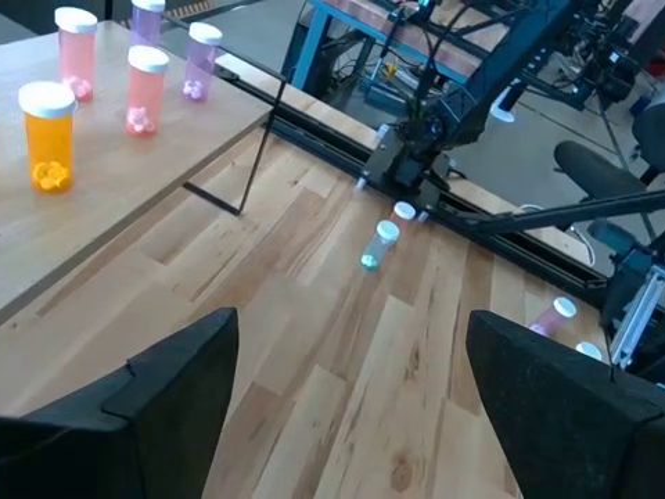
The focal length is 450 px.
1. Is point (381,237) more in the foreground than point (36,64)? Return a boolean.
False
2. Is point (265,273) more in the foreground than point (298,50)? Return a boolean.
True
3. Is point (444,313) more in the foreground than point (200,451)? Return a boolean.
False
